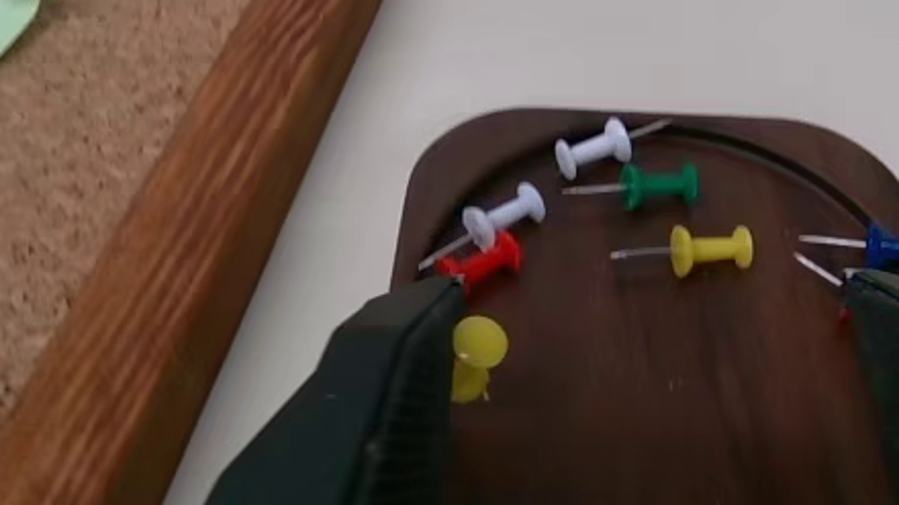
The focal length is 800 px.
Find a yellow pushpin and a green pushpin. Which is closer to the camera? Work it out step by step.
Yellow pushpin: at (477, 338), depth ≈ 12.0 cm
Green pushpin: at (640, 185), depth ≈ 14.2 cm
Depths: 12.0 < 14.2
Answer: yellow pushpin
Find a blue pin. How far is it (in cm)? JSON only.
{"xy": [885, 248], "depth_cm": 13.9}
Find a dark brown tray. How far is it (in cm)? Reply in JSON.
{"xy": [669, 467], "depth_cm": 11.5}
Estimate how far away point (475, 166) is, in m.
0.142
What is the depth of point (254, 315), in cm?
13.2
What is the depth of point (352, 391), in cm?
7.2
